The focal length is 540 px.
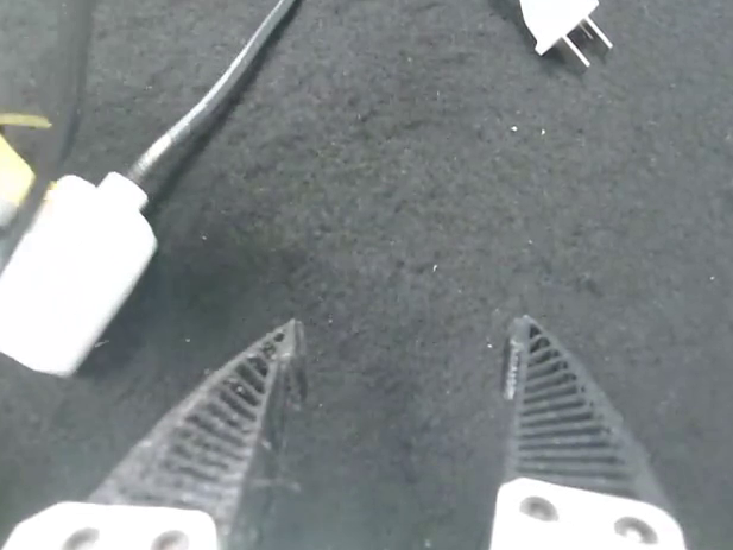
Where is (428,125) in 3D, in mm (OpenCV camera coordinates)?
(21, -52, 186)

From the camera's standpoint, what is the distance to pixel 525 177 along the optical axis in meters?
0.184

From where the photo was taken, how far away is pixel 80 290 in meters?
0.138

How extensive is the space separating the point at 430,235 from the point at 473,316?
0.096 ft

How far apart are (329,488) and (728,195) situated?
6.46 inches

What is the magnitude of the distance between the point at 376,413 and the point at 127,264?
0.266 feet

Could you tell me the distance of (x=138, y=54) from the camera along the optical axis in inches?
7.24

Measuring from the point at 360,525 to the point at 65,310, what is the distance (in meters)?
0.097

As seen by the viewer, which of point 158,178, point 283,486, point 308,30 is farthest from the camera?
point 308,30

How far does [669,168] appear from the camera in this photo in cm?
18.9

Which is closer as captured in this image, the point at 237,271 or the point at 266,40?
the point at 237,271

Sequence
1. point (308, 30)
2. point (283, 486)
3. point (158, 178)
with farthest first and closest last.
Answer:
1. point (308, 30)
2. point (158, 178)
3. point (283, 486)

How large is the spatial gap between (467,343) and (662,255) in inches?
2.85

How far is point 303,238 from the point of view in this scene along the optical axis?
0.171m

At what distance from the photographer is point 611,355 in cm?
16.8

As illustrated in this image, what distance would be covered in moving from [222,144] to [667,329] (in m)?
0.154

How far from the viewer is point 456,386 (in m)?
0.162

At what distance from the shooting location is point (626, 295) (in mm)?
174

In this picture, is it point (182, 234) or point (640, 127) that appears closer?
point (182, 234)

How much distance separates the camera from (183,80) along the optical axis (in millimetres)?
183

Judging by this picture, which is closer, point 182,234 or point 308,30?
point 182,234

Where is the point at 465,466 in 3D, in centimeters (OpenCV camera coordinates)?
(2.8, 5.4, 15.6)

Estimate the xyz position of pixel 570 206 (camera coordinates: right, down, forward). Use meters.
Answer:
(0.068, -0.023, 0.182)
